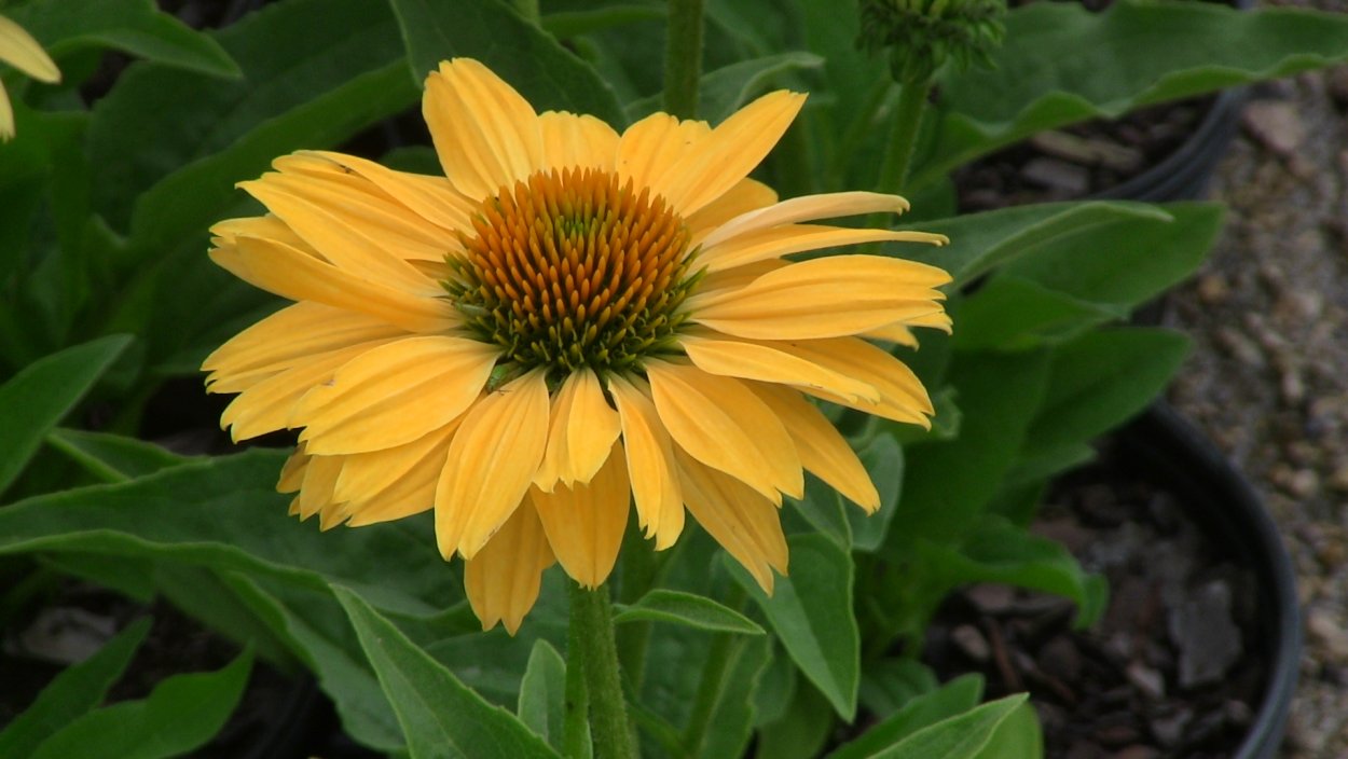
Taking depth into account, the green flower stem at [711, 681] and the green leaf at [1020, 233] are 9.0 centimeters apart.
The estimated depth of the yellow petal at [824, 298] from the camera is 29.7 centimeters.
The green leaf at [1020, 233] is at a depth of 35.2 centimeters.
